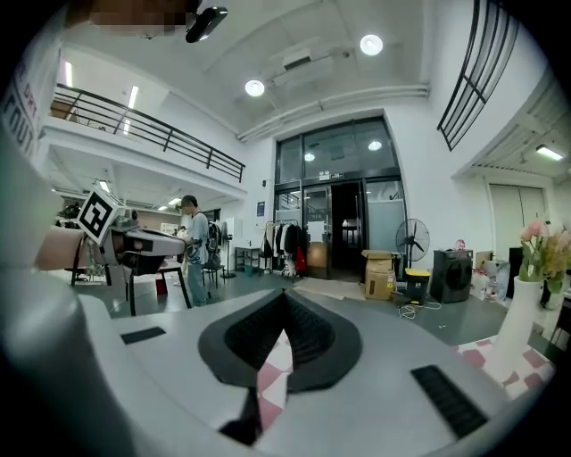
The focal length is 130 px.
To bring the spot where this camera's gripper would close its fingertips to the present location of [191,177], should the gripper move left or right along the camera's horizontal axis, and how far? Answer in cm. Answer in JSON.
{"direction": "left", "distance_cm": 236.8}

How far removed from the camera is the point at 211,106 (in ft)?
10.41

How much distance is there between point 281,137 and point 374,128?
2.92 metres

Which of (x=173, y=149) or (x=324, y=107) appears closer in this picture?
(x=173, y=149)

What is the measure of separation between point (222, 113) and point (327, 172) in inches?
160.69

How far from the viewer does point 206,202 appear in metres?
5.19

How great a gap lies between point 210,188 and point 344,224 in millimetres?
3798

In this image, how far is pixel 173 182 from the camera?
2.81m

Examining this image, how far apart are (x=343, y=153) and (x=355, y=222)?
193.2 cm

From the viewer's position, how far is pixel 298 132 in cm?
388.4

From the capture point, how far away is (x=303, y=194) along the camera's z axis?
368.8cm

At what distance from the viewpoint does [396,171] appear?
255.6cm

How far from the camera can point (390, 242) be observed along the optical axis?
258.0cm

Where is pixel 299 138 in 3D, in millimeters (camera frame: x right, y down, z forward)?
(406, -2826, 4035)

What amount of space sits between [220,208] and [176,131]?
3.15 metres

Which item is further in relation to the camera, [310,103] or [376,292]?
[310,103]

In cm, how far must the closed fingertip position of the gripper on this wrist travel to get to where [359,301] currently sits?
252.2

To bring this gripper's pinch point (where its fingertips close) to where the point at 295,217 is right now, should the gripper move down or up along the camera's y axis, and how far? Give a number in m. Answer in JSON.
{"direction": "up", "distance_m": 0.244}

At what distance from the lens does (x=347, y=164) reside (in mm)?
3234

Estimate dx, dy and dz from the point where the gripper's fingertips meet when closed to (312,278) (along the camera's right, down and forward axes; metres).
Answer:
(0.655, 1.332, 3.135)

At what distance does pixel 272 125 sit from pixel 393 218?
14.402ft

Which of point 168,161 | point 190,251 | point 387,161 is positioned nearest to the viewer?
point 190,251

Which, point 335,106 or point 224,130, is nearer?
point 335,106

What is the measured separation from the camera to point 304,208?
3.67 meters

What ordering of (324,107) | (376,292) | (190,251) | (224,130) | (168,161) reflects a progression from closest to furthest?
(190,251) → (376,292) → (168,161) → (324,107) → (224,130)

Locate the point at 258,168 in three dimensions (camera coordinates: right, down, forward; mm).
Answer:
(-962, -1871, 4283)

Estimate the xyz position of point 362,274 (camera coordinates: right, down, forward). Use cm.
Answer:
(168.9, 112.6, 269.0)
